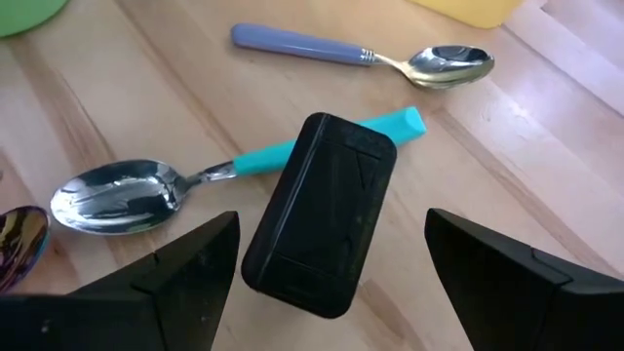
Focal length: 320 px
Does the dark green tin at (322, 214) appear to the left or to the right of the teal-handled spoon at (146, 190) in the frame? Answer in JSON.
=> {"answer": "right"}
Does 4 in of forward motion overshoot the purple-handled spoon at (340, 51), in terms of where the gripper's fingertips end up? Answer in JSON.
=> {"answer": false}
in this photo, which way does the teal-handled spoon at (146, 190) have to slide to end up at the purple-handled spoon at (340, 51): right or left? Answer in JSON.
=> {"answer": "right"}
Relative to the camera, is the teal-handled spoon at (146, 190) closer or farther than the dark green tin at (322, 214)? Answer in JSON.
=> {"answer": "farther"}
